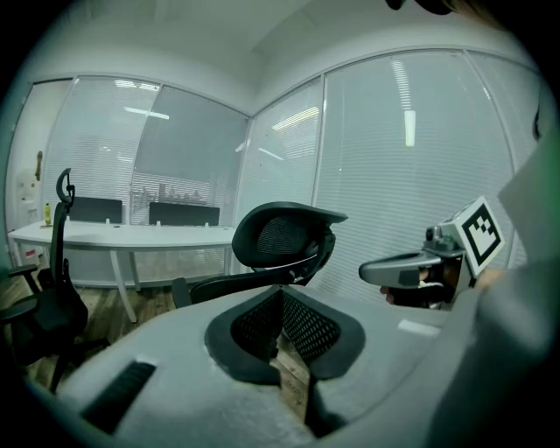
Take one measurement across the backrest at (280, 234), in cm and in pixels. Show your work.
Physical size: about 20.3 cm
Edges: (234, 234), (325, 234)
Apparent size = 325 - 234 = 91 px
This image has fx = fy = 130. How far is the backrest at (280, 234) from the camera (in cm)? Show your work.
Depth = focal length * physical size / apparent size = 130 * 20.3 / 91 = 29.0 cm
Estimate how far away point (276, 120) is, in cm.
126.1
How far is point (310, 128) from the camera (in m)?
0.949
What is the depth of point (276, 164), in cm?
120.9
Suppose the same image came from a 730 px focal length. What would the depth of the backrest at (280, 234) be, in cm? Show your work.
Depth = focal length * physical size / apparent size = 730 * 20.3 / 91 = 162.8 cm
